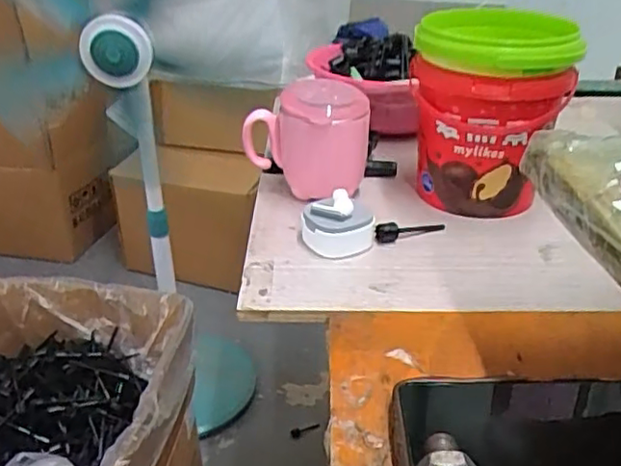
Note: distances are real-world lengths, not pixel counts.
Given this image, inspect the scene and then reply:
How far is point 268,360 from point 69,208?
77.0cm

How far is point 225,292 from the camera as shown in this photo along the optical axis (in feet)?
5.45

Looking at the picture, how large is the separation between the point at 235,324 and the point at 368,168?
1112 millimetres

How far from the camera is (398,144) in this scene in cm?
68.1

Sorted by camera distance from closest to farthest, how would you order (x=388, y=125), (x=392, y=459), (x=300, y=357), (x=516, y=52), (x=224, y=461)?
(x=392, y=459) → (x=516, y=52) → (x=388, y=125) → (x=224, y=461) → (x=300, y=357)

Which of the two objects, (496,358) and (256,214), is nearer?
(496,358)

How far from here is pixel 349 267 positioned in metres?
0.48

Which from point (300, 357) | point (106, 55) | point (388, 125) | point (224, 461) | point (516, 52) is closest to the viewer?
point (516, 52)

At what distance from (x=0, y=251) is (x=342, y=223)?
1.75 meters

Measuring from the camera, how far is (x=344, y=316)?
42.8 cm

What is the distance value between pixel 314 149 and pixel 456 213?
0.451ft

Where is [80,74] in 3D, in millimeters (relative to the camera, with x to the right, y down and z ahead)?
(-573, -394, 1571)

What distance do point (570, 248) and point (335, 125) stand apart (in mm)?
212

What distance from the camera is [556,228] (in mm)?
523

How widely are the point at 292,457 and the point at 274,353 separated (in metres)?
0.33

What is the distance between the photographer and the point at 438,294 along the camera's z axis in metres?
0.45

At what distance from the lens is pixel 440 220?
1.779ft

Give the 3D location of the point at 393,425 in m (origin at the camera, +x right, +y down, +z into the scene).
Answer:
(0.043, 0.100, 0.328)

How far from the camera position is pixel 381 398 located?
35.7 cm

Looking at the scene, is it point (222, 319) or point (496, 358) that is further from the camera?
point (222, 319)

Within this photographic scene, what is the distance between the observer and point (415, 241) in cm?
51.9

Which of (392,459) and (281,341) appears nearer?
(392,459)

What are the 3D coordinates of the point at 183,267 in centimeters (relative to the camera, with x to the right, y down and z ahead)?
(-33.6, 9.0, 167.1)
